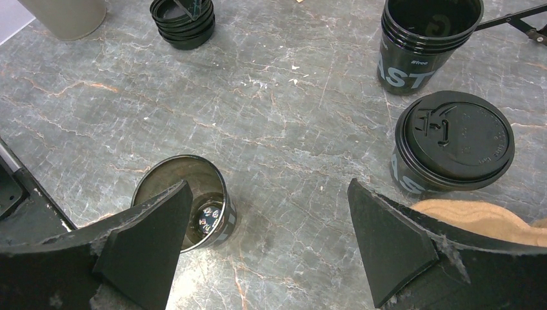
How far laterally do the gripper fingers have to travel to be aligned with the top lid at (458,132)? Reply in plain English. -> 0.155 m to the right.
What's the fingertip-to-target distance if the target is the black coffee cup at (427,27)? Reply in plain English. -> Around 0.306 m to the black coffee cup at (427,27).
Would a 0.13 m advance of the TCP along its approach vector fall short of the top lid at (458,132)? True or false? -> False.
